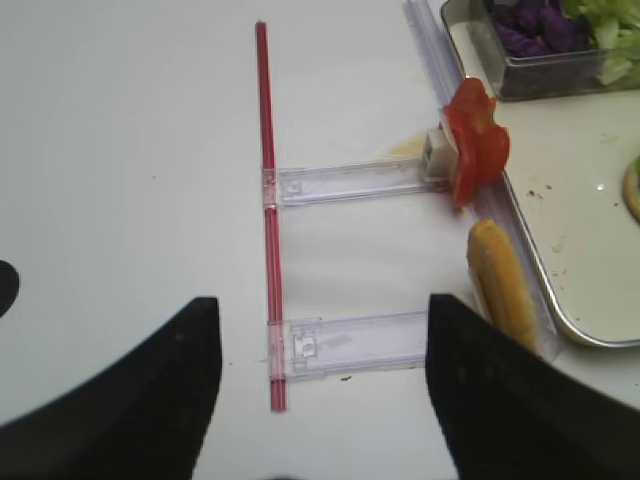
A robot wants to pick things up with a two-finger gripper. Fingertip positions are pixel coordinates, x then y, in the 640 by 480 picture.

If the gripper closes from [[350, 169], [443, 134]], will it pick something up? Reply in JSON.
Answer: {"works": false, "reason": "finger_hits_object"}

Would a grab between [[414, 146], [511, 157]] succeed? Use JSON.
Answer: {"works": true}

